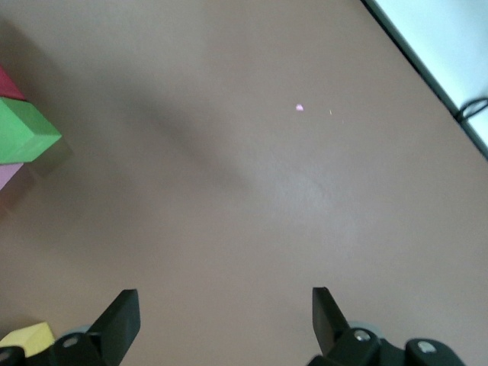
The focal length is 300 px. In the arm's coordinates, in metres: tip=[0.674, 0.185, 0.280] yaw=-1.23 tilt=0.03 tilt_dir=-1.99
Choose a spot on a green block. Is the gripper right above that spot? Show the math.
Green block: pixel (27, 133)
Going straight down, the gripper lands at: (232, 198)
Error right in the image ≈ -0.249 m
Error up in the image ≈ 0.098 m
Image right, in the arm's axes = (cos(yaw), sin(yaw)) = (cos(-1.23), sin(-1.23)) = (0.334, -0.942)
Image up, in the arm's axes = (-sin(yaw), cos(yaw)) = (0.942, 0.334)
Move = error right × image right + error up × image up = -0.249 × (0.334, -0.942) + 0.098 × (0.942, 0.334) = (0.009, 0.267) m
Goal = tip + move = (0.674, 0.185) + (0.009, 0.267) = (0.683, 0.452) m
Distance to move = √(0.009² + 0.267²) = 0.267 m
Lined up (within 0.02 m)? 0.267 ≥ 0.02, so no
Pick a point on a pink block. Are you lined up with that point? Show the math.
Pink block: pixel (8, 171)
Going straight down, the gripper lands at: (232, 198)
Error right in the image ≈ -0.314 m
Error up in the image ≈ 0.049 m
Image right, in the arm's axes = (cos(yaw), sin(yaw)) = (cos(-1.23), sin(-1.23)) = (0.334, -0.942)
Image up, in the arm's axes = (-sin(yaw), cos(yaw)) = (0.942, 0.334)
Move = error right × image right + error up × image up = -0.314 × (0.334, -0.942) + 0.049 × (0.942, 0.334) = (-0.059, 0.312) m
Goal = tip + move = (0.674, 0.185) + (-0.059, 0.312) = (0.615, 0.497) m
Distance to move = √((-0.059)² + 0.312²) = 0.318 m
Lined up (within 0.02 m)? 0.318 ≥ 0.02, so no
